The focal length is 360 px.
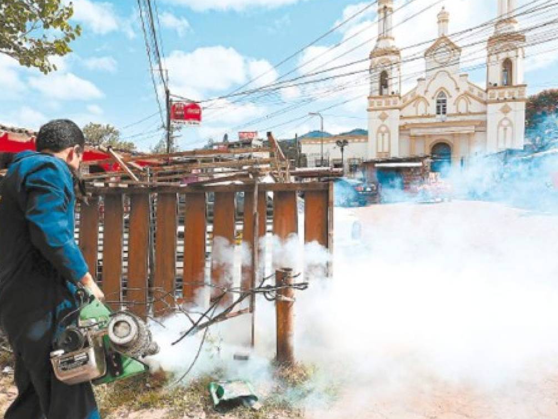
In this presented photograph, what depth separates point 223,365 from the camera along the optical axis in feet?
11.3

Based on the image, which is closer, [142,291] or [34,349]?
[34,349]

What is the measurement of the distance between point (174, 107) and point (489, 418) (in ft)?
66.2

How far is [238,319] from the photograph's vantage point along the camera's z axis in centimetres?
358

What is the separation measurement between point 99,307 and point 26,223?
60 cm

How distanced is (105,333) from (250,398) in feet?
4.64

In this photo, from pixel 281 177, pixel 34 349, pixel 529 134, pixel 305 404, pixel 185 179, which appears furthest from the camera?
pixel 529 134

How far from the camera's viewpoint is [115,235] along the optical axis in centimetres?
375

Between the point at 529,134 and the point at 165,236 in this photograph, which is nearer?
the point at 165,236

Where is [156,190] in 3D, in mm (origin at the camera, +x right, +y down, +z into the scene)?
(-1198, -193, 3642)

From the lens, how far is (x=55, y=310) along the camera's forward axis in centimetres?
204

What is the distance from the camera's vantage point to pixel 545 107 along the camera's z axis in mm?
41576

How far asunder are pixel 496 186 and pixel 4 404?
92.2 ft

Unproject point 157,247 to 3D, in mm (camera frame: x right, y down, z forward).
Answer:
(-1196, 379, 3681)

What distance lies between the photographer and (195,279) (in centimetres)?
361

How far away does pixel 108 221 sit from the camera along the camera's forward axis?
3.75m

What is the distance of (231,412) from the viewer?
114 inches

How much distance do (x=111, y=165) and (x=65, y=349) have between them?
1394 centimetres

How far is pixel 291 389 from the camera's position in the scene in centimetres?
313

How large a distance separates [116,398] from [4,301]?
1539 mm

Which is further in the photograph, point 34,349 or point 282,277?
point 282,277

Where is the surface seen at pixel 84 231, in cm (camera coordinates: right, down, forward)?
(-200, 22, 386)

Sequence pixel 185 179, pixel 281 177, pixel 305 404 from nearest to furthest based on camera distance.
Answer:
pixel 305 404, pixel 281 177, pixel 185 179
